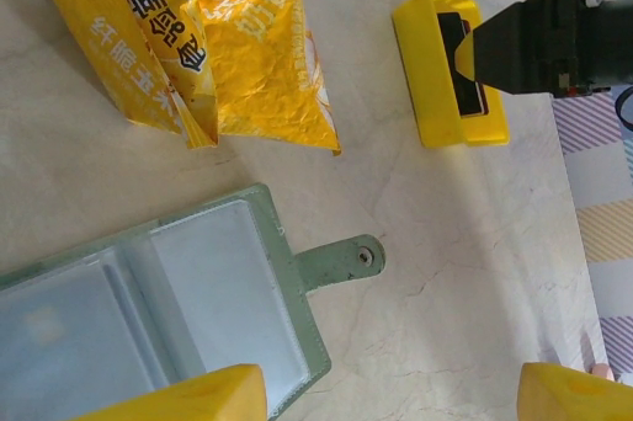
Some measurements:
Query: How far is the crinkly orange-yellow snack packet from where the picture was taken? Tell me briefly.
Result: Roughly 14.9 centimetres.
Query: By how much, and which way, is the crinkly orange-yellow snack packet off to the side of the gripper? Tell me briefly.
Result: 6.4 centimetres to the left.
